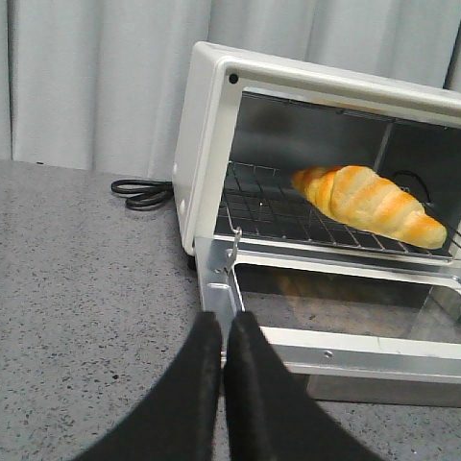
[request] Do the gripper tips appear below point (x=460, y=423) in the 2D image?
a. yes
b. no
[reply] b
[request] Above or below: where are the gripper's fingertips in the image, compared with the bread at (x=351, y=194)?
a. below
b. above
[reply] a
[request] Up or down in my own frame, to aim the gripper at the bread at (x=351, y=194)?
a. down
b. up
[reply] a
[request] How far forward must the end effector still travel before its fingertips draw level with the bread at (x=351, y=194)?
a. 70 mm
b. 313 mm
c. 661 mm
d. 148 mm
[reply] b
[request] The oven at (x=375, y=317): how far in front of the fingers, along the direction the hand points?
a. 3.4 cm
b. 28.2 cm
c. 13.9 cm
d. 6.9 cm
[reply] b
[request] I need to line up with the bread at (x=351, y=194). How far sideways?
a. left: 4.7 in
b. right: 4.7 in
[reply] b
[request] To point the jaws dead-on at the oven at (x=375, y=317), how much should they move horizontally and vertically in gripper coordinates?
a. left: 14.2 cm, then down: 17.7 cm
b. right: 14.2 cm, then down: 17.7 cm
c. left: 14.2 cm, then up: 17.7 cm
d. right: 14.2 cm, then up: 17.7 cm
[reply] b
